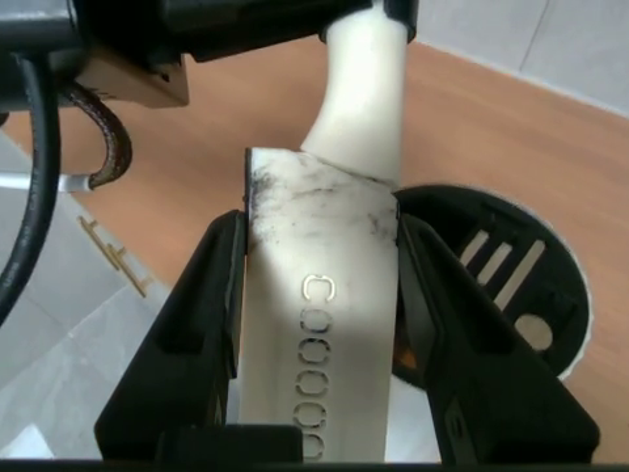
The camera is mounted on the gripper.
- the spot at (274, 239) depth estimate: 5.3 inches
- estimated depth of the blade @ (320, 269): 5.3 inches
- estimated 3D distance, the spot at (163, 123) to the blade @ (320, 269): 25.1 inches
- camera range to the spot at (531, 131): 25.2 inches
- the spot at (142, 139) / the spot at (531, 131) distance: 23.3 inches
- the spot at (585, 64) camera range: 23.9 inches
